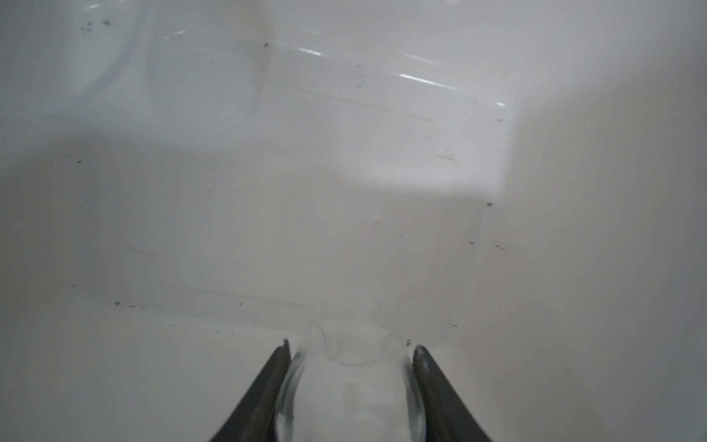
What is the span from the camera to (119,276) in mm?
172

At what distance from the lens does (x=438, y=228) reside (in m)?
0.179

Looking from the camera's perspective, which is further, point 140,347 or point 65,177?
point 140,347

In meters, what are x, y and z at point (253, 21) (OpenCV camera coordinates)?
(-0.059, -0.110, 0.147)

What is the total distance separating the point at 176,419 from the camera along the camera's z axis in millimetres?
196

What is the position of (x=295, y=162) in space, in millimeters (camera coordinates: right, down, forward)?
(-37, -36, 164)

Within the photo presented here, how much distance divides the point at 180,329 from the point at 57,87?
0.532 feet

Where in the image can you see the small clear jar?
[349, 386]

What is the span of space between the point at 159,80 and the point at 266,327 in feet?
0.551

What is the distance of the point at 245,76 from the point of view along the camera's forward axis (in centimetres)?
15.3

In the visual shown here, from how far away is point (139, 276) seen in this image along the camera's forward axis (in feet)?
0.565

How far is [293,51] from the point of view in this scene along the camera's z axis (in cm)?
15.2

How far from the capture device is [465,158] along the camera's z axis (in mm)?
171

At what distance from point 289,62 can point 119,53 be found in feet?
0.329

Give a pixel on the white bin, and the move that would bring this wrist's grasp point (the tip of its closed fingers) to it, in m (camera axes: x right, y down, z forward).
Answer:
(344,171), offset (-0.005, -0.081, 0.073)

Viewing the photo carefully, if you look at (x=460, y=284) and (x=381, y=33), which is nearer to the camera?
(x=381, y=33)

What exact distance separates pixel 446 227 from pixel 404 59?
0.355 feet

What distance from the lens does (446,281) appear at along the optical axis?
0.618 ft

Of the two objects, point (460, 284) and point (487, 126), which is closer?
point (487, 126)
